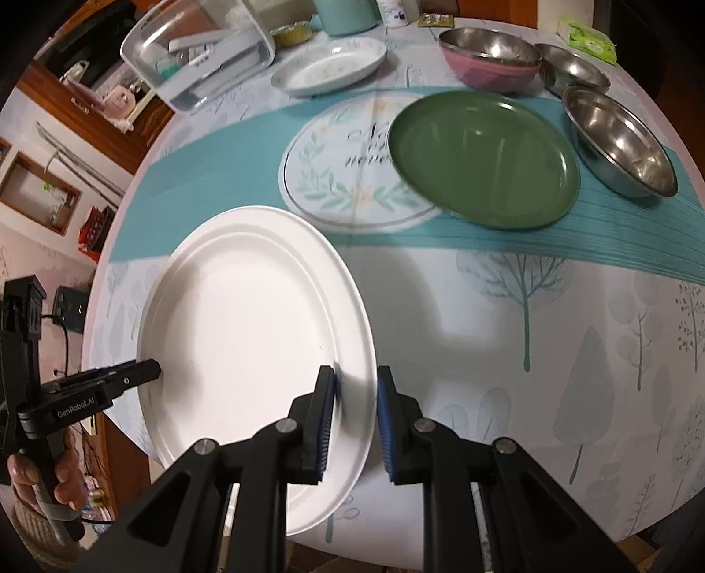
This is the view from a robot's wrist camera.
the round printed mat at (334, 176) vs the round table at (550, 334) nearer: The round table.
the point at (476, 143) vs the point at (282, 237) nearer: The point at (282, 237).
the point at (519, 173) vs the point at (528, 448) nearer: The point at (528, 448).
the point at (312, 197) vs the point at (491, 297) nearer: The point at (491, 297).
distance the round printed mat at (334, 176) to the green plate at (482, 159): 13.6 cm.
